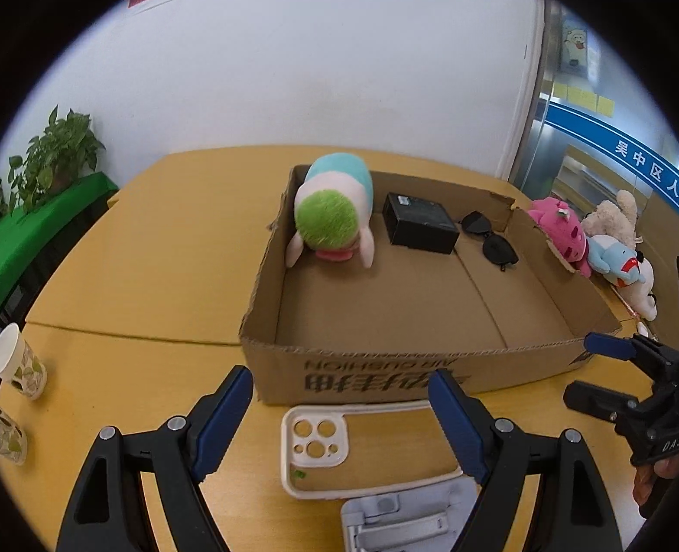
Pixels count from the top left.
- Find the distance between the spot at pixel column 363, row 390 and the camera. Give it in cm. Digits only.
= 17.8
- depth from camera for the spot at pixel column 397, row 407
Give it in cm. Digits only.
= 20.3
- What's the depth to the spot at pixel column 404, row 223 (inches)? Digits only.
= 14.1
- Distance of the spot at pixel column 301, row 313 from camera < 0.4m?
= yes
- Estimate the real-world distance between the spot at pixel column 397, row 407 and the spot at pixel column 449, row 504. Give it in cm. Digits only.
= 9.8
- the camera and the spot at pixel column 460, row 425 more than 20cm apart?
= no
